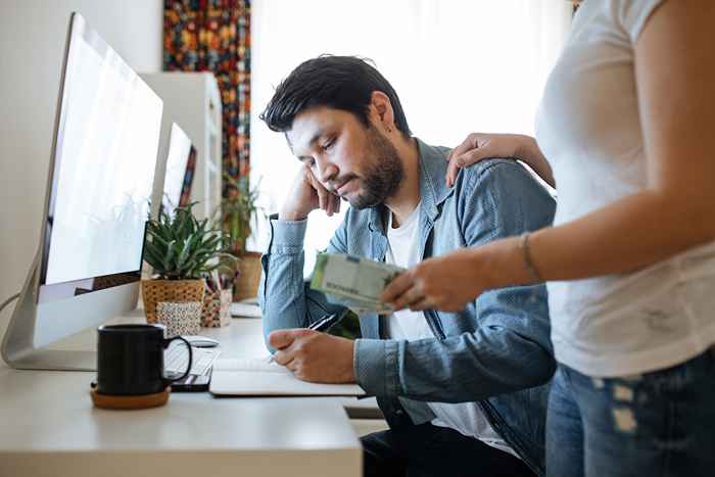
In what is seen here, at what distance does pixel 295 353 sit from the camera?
110 cm

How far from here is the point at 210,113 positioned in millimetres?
3512

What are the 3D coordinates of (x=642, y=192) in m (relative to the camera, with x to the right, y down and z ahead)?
(0.28, -0.04, 0.70)

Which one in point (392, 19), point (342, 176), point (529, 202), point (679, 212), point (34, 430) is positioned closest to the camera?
point (679, 212)

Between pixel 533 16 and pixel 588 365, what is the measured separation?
4.17 m

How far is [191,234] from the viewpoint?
1804 millimetres

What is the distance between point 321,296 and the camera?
1646 millimetres

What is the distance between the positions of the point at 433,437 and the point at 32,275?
0.77m

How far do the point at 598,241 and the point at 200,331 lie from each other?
1.40 meters

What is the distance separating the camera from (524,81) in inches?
179

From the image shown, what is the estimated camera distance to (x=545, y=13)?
457 cm

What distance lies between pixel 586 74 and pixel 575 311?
0.86ft

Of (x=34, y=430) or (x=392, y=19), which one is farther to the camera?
(x=392, y=19)

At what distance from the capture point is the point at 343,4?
175 inches

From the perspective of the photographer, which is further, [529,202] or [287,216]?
[287,216]

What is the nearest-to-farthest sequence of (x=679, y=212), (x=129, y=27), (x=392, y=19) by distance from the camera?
(x=679, y=212)
(x=129, y=27)
(x=392, y=19)

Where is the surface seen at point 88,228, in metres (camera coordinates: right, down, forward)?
(-0.48, -0.02, 1.29)

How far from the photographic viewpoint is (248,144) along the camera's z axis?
449 centimetres

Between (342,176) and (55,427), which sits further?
(342,176)

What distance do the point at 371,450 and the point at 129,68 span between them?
92 centimetres

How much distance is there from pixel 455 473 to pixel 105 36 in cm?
193

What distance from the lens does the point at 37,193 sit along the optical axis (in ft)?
5.32

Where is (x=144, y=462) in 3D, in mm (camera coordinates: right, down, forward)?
(-216, 227, 734)
